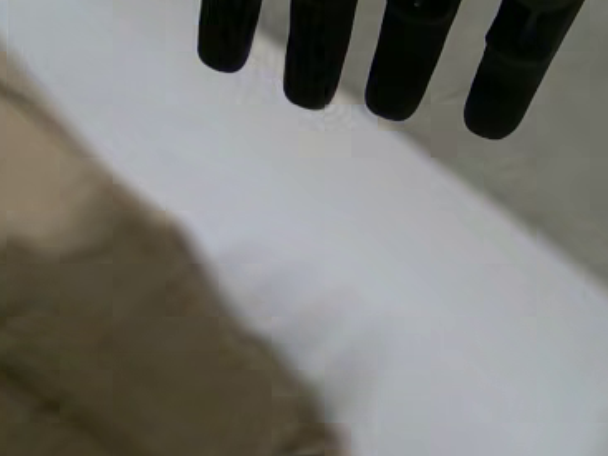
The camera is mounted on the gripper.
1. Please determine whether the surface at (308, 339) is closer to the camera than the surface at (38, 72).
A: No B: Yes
B
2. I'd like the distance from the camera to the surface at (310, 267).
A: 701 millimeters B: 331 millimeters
B
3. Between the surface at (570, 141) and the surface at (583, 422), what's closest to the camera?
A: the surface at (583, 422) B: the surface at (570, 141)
A
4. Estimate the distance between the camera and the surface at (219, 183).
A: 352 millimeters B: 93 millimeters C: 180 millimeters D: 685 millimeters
A
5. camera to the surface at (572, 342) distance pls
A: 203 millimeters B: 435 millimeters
B
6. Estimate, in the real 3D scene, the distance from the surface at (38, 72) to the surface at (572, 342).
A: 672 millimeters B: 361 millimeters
B
